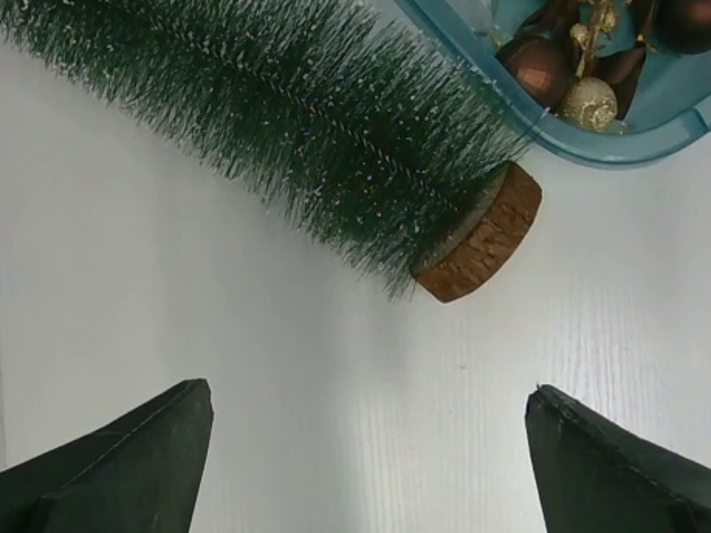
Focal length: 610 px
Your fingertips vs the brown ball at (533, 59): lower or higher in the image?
Lower
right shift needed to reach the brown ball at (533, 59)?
Yes
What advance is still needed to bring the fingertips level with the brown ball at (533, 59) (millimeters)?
266
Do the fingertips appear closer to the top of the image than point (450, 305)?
No
